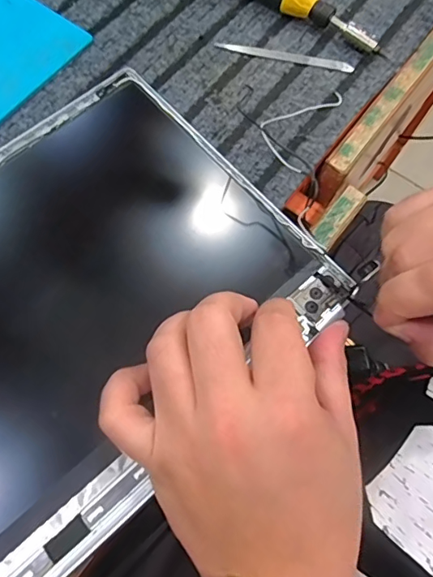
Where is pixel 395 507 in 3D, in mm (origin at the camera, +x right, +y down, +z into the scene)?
(101, 125, 298)

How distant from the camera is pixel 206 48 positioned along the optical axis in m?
0.362

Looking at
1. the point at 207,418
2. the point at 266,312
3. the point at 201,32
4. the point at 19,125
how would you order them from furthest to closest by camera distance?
the point at 201,32 → the point at 19,125 → the point at 266,312 → the point at 207,418

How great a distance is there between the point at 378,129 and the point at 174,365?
234 millimetres

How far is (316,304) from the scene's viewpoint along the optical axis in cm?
29.8

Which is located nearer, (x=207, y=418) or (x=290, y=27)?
(x=207, y=418)

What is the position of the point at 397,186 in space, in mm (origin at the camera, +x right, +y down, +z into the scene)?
(450, -257, 1259)

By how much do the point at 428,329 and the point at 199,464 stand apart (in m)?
0.140

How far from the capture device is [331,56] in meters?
0.369

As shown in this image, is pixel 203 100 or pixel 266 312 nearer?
pixel 266 312

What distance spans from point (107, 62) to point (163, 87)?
4.8cm

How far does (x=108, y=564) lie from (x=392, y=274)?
0.349 m

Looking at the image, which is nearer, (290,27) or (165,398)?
(165,398)

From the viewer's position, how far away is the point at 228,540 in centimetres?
21.7

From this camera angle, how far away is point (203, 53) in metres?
0.360

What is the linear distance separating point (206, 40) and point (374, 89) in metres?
0.129

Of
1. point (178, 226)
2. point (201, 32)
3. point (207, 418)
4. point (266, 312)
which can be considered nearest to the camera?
point (207, 418)

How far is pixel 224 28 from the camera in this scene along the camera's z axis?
1.216ft

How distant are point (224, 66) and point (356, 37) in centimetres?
9.9

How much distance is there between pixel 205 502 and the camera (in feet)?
0.714

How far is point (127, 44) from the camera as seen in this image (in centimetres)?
35.9

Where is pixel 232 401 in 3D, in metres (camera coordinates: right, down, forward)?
(0.006, 0.047, 0.210)

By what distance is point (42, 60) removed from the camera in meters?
0.346
